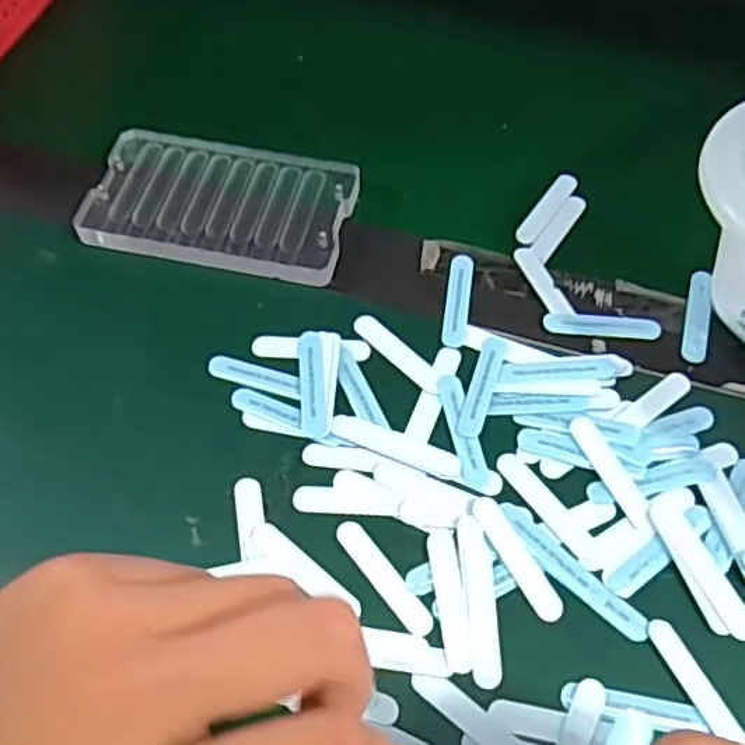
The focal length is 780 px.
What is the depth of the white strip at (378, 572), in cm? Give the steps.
Opposite edges: (341, 523), (428, 634)
True span ≈ 5.3 cm
Span in pixels = √((428 - 341)² + (634 - 523)²) = 141 px
Distance = focal length × true span / span in pixels = 780 × 5.3 / 141 = 29.3 cm
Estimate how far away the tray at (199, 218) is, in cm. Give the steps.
Opposite edges: (83, 197), (339, 243)
True span ≈ 12.5 cm
Span in pixels = √((339 - 83)² + (243 - 197)²) = 260 px
Distance = focal length × true span / span in pixels = 780 × 12.5 / 260 = 37.5 cm
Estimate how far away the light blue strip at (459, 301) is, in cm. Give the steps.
Opposite edges: (462, 254), (453, 347)
True span ≈ 4.2 cm
Span in pixels = √((462 - 453)² + (347 - 254)²) = 93 px
Distance = focal length × true span / span in pixels = 780 × 4.2 / 93 = 35.2 cm
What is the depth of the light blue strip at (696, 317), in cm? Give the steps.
Opposite edges: (703, 270), (692, 364)
True span ≈ 4.2 cm
Span in pixels = √((703 - 692)² + (364 - 270)²) = 95 px
Distance = focal length × true span / span in pixels = 780 × 4.2 / 95 = 34.5 cm
